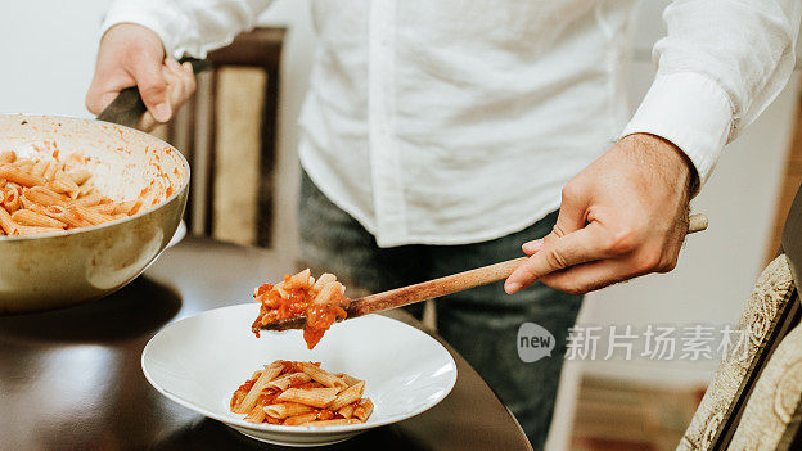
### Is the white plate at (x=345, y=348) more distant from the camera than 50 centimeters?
Yes

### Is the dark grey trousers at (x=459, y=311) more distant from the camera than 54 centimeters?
Yes

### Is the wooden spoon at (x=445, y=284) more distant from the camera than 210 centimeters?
No

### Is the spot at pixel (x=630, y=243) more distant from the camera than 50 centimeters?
Yes

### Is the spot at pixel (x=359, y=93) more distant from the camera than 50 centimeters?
Yes

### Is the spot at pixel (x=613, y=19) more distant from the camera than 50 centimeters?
Yes

